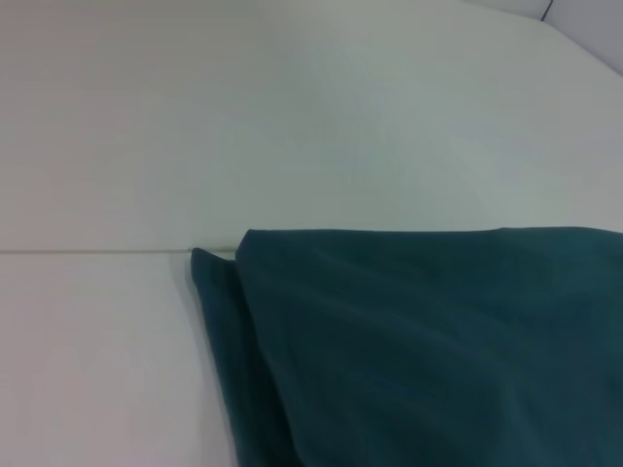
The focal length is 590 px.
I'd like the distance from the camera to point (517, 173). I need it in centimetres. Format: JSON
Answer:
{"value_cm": 52.7}
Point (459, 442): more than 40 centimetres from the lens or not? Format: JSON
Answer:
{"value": false}
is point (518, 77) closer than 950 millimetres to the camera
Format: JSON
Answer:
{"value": true}
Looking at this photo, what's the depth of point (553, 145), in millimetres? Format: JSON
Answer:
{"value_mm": 606}
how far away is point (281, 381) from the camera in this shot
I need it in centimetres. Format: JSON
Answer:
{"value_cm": 26.8}
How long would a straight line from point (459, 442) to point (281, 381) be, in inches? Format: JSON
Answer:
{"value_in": 3.3}
